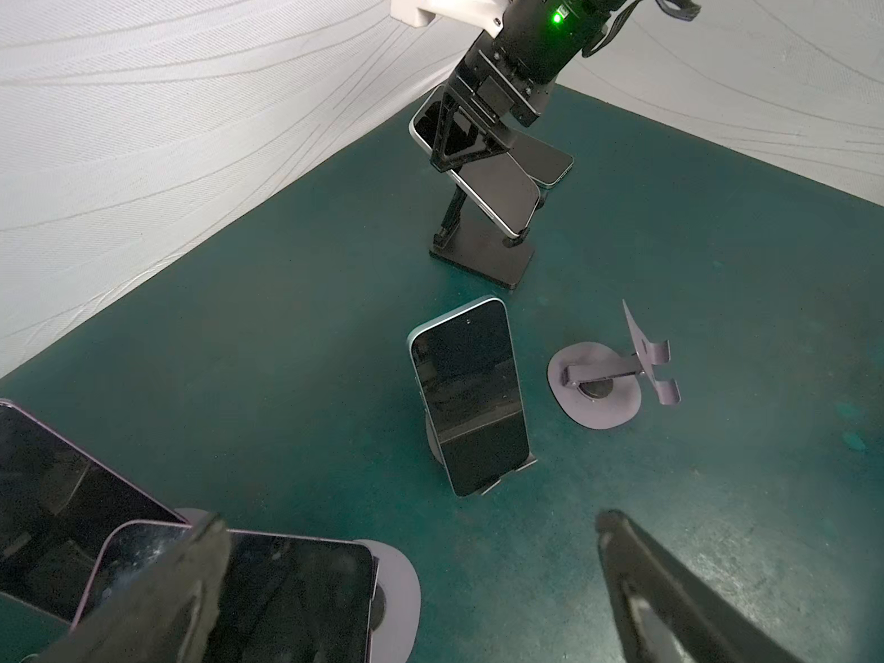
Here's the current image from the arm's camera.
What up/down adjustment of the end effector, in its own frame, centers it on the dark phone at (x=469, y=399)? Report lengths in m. 0.079 m down
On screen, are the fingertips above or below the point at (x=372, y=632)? above
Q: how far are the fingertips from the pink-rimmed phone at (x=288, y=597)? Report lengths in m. 0.163 m
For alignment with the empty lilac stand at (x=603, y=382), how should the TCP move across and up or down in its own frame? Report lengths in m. 0.188 m to the right, 0.127 m down
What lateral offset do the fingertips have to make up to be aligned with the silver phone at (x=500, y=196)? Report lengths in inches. 3.7 in to the right
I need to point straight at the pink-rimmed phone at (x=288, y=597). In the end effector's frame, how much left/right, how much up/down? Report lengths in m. 0.066 m to the left, 0.136 m down
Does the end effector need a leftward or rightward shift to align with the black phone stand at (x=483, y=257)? right
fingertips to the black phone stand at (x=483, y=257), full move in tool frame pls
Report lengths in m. 0.092 m to the right, 0.055 m down, 0.375 m forward
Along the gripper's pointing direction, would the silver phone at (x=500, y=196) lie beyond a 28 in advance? no
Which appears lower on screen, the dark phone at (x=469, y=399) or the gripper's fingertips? the gripper's fingertips
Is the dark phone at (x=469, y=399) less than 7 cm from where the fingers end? no
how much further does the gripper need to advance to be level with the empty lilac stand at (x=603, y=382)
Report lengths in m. 0.237 m
